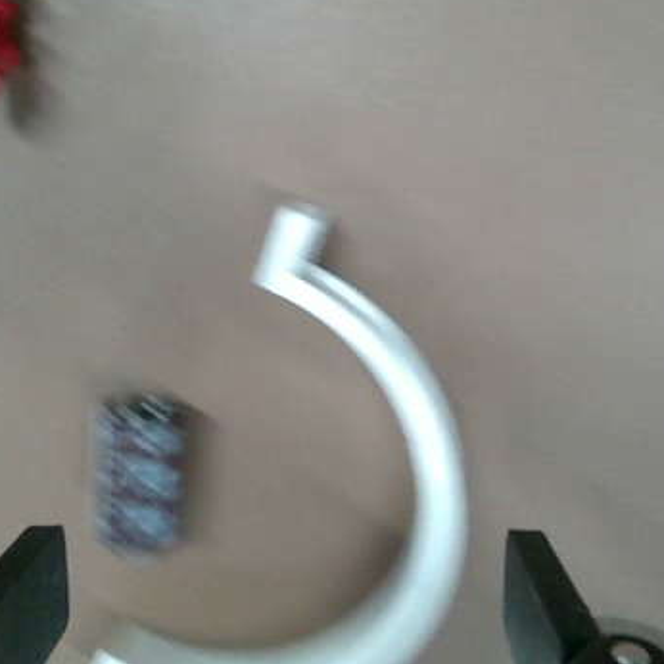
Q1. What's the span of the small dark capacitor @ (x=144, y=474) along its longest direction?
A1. Roughly 54 mm

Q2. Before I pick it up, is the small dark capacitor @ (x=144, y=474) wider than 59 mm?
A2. No

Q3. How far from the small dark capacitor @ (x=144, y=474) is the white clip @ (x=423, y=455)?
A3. Roughly 89 mm

